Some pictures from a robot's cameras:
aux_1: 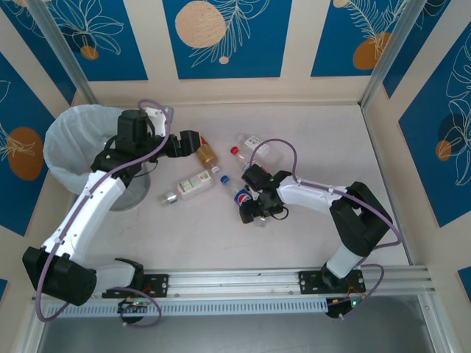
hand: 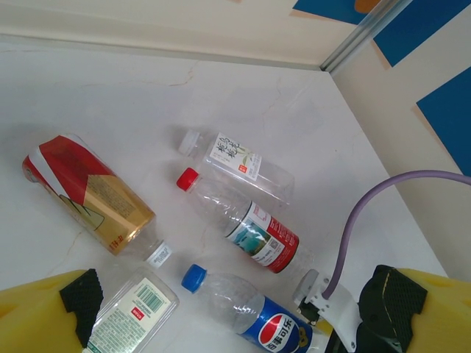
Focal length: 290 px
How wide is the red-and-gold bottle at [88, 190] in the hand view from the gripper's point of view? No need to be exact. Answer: That'd be about 6 centimeters.
